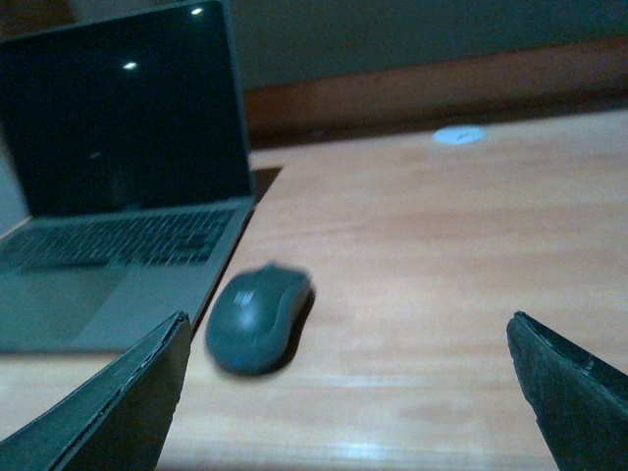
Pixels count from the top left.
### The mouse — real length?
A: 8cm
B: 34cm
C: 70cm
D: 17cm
A

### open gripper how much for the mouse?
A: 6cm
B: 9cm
A

